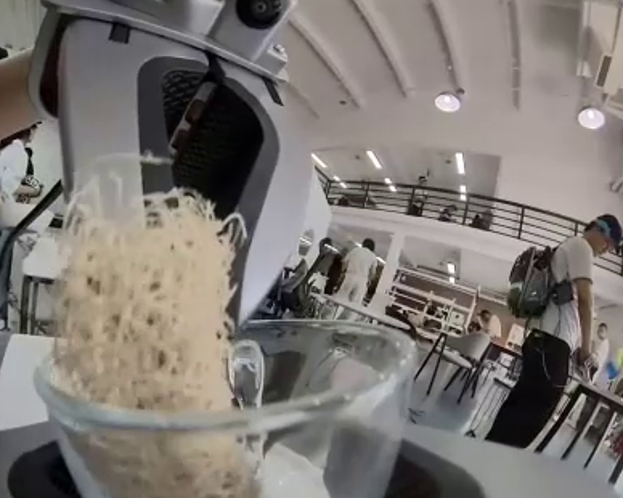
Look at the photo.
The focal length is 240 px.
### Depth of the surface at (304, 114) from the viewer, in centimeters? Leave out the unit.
791.3

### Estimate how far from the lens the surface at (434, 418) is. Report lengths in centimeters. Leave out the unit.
172.5

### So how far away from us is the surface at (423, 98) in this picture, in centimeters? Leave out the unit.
616.2

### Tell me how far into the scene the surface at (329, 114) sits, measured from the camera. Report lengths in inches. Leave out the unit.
297.3

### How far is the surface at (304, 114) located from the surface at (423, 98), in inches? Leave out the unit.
143.2

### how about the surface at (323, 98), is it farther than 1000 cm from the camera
no

